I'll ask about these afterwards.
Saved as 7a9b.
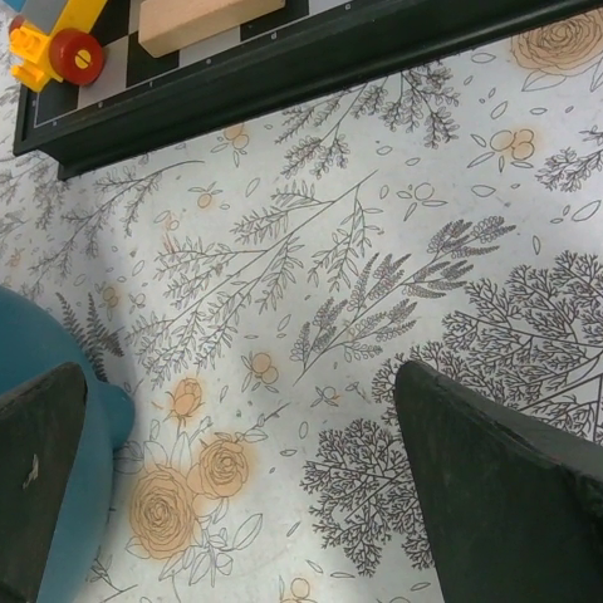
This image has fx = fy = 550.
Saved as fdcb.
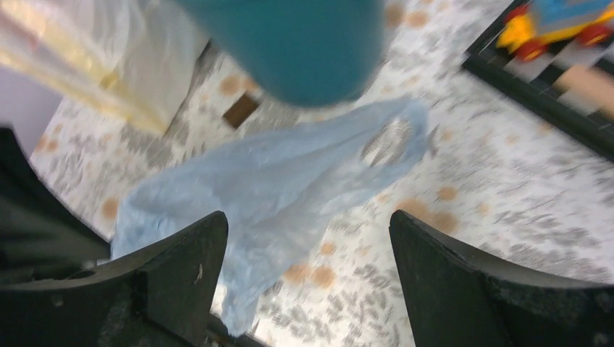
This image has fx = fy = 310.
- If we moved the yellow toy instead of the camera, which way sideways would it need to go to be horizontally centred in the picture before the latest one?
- Right
